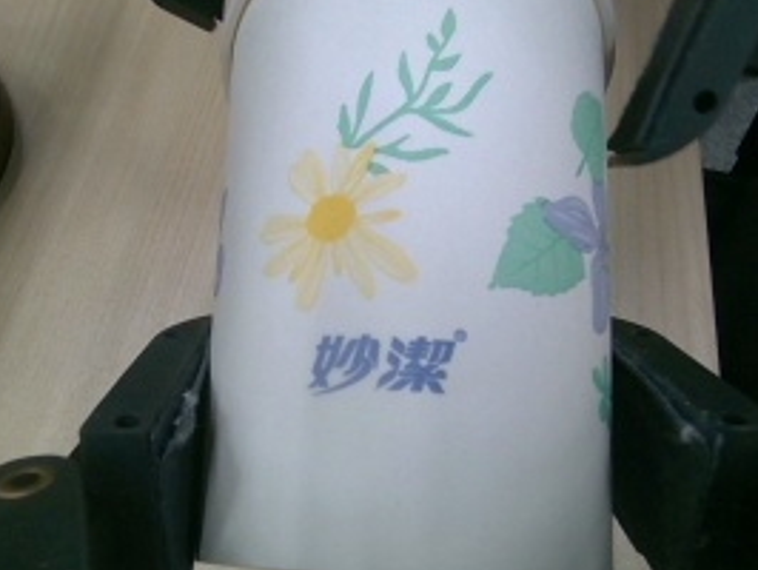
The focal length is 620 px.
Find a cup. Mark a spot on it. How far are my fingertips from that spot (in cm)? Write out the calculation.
Where the fingertips would meet: pixel (395, 360), depth ~ 11.4 cm
Cup: pixel (411, 329), depth ~ 6.0 cm
Forward = object depth - fingertip depth = 6.0 - 11.4 = -5.4 cm
Right of the fingertips ~ -0.3 cm
Down from the fingertips ~ -0.7 cm
Straight-line distance = sqrt(forward**2 + right**2 + down**2) = sqrt((-5.4)**2 + (-0.3)**2 + (-0.7)**2) = 5.5 cm
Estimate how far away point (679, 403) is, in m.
0.067
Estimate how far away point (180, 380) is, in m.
0.070
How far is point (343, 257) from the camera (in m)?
0.063
